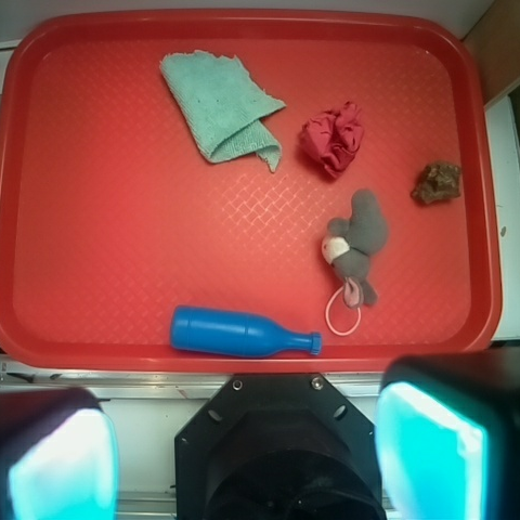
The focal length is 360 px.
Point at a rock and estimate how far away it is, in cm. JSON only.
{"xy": [437, 182], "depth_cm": 28.3}
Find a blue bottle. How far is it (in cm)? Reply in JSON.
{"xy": [245, 333], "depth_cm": 26.4}
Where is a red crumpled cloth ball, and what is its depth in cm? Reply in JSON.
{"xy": [333, 139], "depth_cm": 27.8}
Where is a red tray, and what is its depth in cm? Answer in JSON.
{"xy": [92, 272], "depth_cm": 29.1}
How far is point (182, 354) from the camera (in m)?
0.281
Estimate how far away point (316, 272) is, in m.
0.294
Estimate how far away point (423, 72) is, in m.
0.316
